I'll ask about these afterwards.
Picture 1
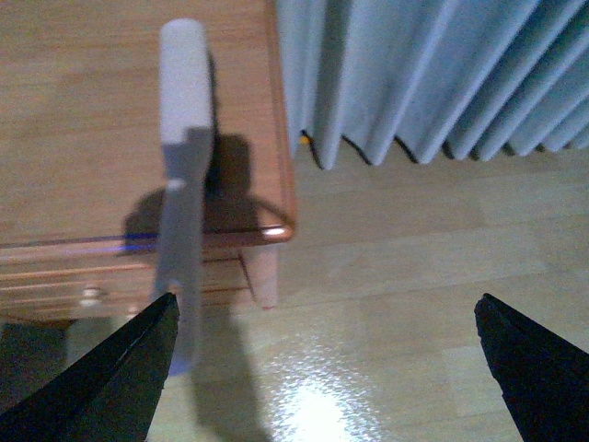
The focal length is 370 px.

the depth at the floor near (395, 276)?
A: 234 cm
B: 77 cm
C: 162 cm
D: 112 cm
B
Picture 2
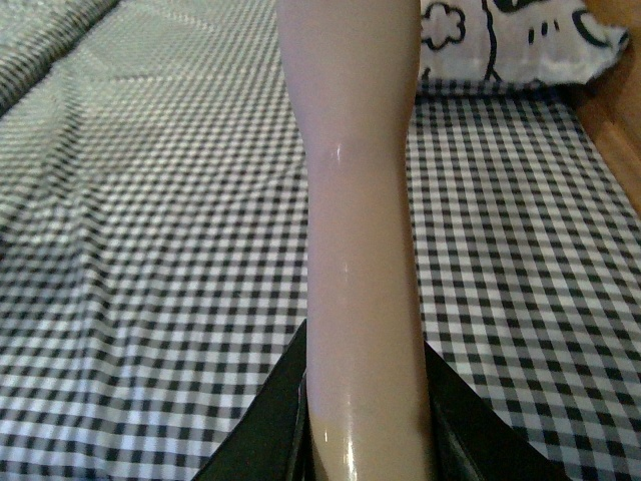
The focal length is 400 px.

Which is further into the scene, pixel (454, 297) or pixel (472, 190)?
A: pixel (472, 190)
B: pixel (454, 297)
A
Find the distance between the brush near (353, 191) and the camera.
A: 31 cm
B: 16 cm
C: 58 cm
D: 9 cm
D
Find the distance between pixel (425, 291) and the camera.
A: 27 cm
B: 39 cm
B
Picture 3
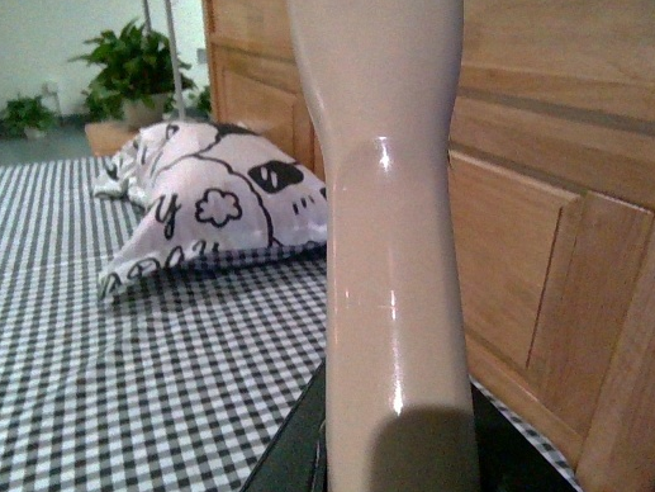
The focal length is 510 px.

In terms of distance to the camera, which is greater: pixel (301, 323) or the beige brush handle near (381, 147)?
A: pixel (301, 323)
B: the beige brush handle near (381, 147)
A
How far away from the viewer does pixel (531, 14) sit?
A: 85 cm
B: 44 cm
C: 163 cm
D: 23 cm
B
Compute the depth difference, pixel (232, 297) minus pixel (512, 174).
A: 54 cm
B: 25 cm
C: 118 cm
B
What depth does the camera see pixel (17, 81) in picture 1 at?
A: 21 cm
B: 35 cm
B
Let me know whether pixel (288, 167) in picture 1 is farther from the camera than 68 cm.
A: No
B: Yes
A
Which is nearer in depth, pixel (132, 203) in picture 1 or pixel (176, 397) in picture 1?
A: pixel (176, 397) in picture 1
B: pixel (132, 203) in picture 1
B
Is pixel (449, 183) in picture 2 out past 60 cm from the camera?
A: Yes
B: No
B
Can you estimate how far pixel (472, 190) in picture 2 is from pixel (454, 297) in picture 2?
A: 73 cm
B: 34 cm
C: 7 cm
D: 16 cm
D
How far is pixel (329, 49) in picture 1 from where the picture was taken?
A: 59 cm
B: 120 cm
A
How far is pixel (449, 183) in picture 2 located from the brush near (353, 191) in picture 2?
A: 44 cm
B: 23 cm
A
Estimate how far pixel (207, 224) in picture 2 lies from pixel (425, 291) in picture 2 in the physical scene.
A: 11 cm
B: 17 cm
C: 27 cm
C
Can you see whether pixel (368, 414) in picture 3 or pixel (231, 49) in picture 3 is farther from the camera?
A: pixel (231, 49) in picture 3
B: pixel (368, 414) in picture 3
A
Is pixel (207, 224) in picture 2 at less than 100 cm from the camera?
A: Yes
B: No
A
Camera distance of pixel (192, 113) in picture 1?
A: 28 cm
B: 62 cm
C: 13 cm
A
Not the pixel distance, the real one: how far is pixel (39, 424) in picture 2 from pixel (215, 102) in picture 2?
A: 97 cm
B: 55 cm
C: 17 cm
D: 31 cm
B
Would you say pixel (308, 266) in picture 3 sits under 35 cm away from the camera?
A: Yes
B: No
B
